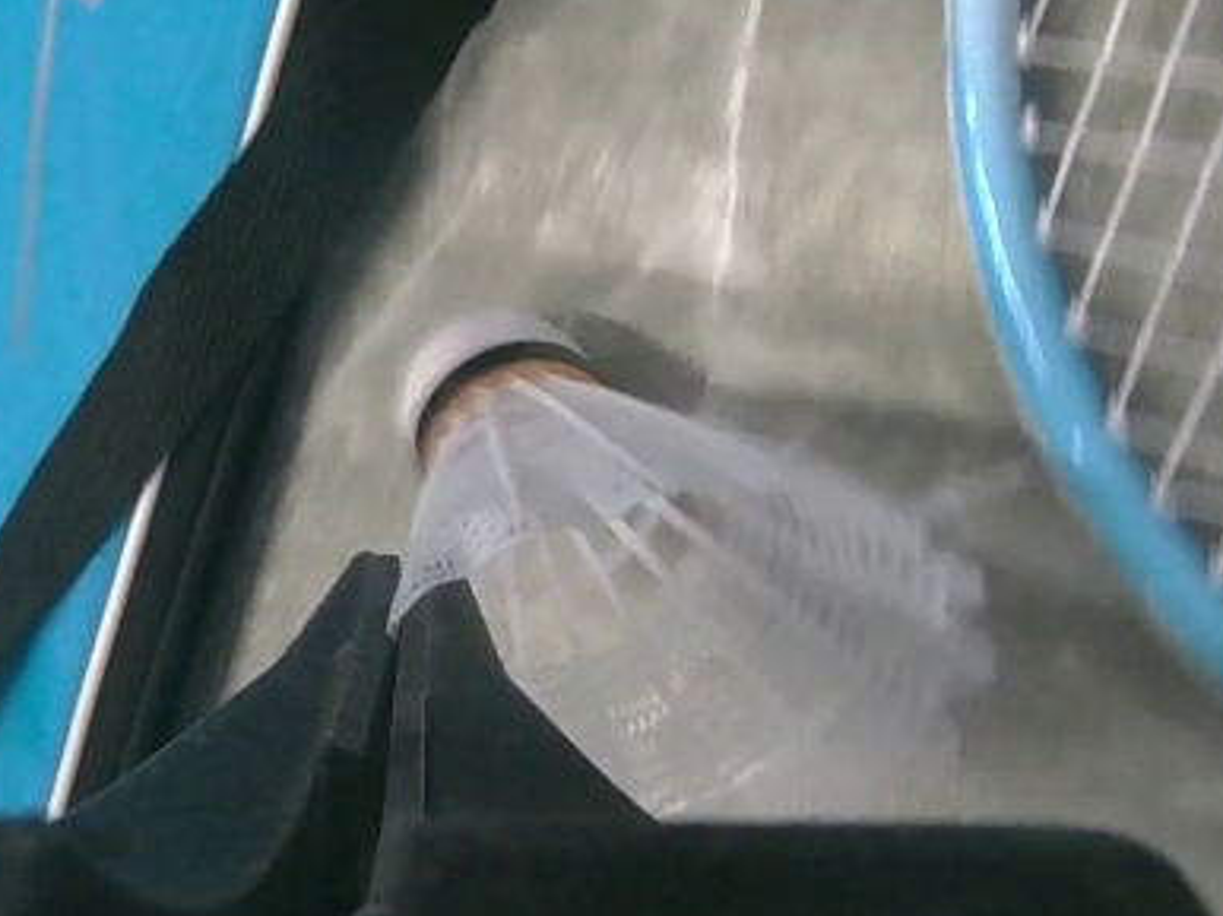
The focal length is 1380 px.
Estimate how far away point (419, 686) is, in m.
0.104
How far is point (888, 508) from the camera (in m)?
0.169
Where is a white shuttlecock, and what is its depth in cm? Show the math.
Location: (727, 610)
Edge pixels: (427, 478), (940, 741)
Apparent size = √((940 - 427)² + (741 - 478)²) = 576 px
True size ≈ 7.1 cm
Depth = focal length · true size / apparent size = 1380 · 7.1 / 576 = 17.0 cm
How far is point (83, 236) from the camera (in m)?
0.225
